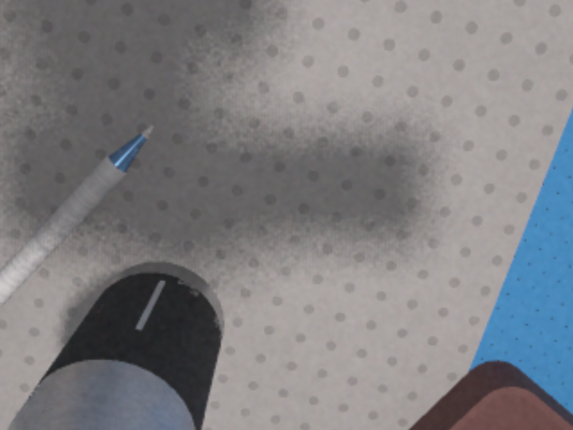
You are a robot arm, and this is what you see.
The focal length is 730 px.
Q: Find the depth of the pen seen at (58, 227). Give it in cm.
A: 31.3 cm
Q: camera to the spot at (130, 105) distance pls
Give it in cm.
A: 31.1 cm
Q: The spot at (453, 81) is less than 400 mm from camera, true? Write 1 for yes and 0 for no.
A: 1
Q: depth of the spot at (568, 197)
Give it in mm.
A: 318 mm
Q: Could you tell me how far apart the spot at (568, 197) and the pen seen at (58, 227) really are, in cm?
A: 22.0 cm
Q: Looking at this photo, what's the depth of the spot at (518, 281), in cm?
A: 32.8 cm
